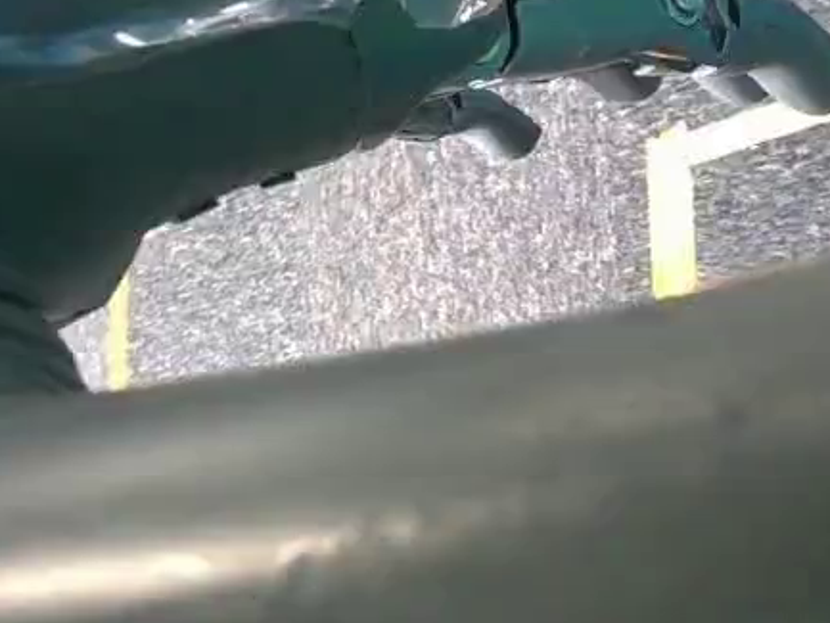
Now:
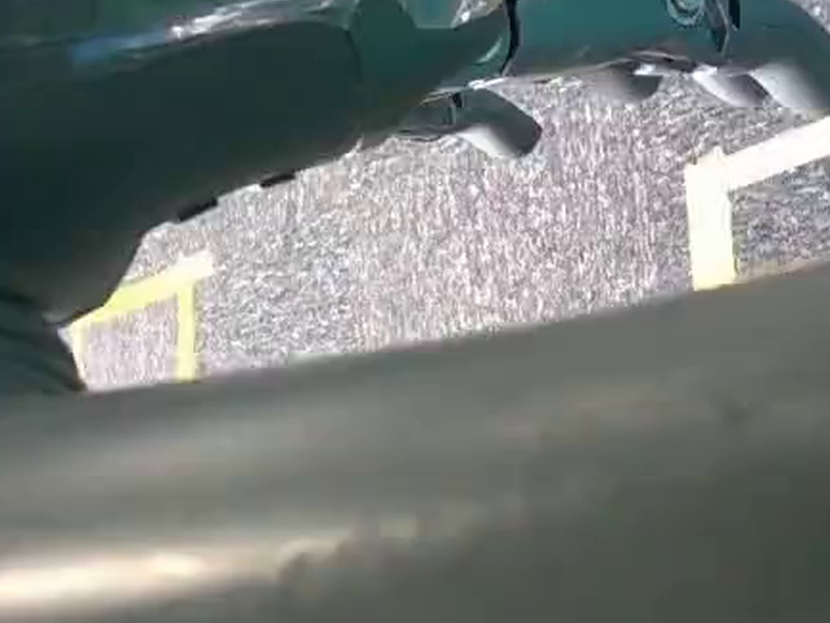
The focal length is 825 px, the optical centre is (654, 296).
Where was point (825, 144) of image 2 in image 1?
[788, 123]
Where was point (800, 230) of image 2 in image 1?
[760, 207]
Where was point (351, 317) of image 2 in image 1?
[297, 284]
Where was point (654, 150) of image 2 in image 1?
[617, 123]
